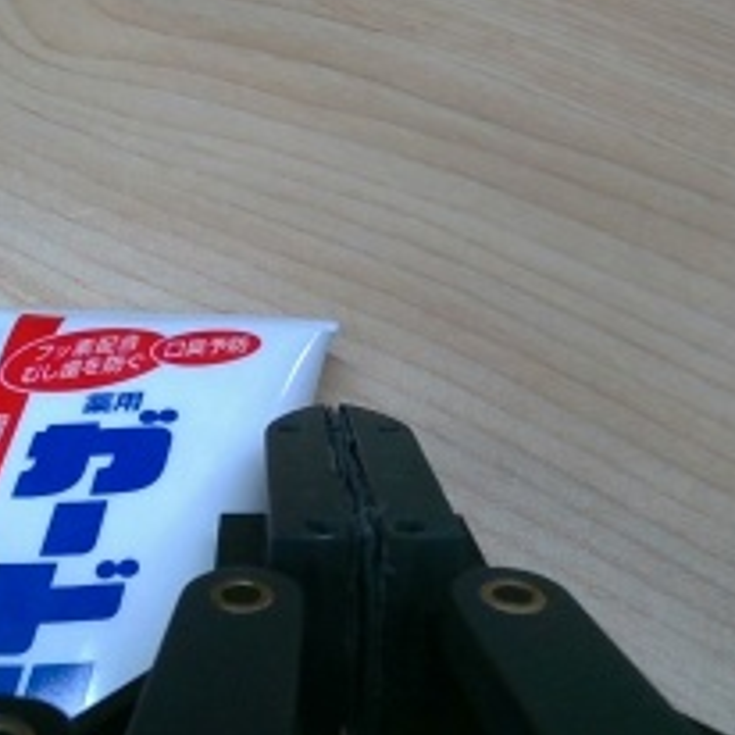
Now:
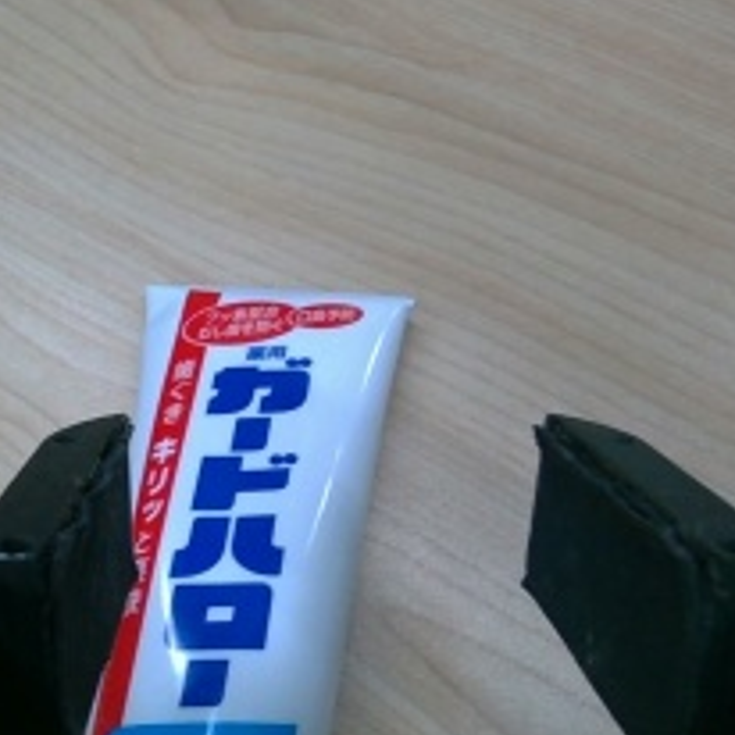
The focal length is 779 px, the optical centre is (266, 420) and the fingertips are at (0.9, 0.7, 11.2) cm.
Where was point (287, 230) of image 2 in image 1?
[174, 234]
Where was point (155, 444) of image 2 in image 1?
out of view
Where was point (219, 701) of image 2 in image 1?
out of view
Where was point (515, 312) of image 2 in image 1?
[480, 340]
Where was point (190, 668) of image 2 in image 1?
out of view
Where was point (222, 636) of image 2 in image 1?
out of view
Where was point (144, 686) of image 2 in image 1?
out of view
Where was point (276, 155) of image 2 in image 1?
[168, 140]
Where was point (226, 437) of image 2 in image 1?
[37, 532]
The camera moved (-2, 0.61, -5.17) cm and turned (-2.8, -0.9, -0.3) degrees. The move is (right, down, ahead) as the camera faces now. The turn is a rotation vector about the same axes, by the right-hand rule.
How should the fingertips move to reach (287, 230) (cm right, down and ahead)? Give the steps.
Same point in image 1: (174, 234)
Lens distortion: small
With the camera's turn undone = (174, 234) rotated by (2.8, 0.9, 0.3) degrees = (186, 193)
Parallax in x = 186 - 287 = -101 px
Pixels from centre = 186 - 266 = -80 px
Depth = (focal length * move right - pixels from centre * move ahead) / parallax = (779 * (-2) - (-80) * (-5.17)) / (-101) = (-1558 - 413.6) / (-101) = -1971.6 / (-101) = 19.5 cm
Right of the camera = (x - centre x) * depth / focal length = (287 - 266) * 19.5 / 779 = 0.5 cm
Down from the camera = (y - centre y) * depth / focal length = (230 - 420) * 19.5 / 779 = -4.8 cm
From the fingertips = (right, down, depth) - fingertips = (0.5, -4.8, 19.5) - (0.9, 0.7, 11.2) = (-0.4, -5.5, 8.3) cm
Between the fingers? no
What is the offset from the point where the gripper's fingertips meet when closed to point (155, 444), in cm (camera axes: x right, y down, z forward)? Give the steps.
Same point in image 1: out of view, so can't triangulate
Depth by eye: about 15.3 cm
Right of the camera = (x - centre x) * depth / focal length = (155 - 266) * 15.3 / 779 = -2.2 cm
Down from the camera = (y - centre y) * depth / focal length = (444 - 420) * 15.3 / 779 = 0.5 cm
From the fingertips = (right, down, depth) - fingertips = (-2.2, 0.5, 15.3) - (0.9, 0.7, 11.2) = (-3.1, -0.2, 4.1) cm
Between the fingers? no
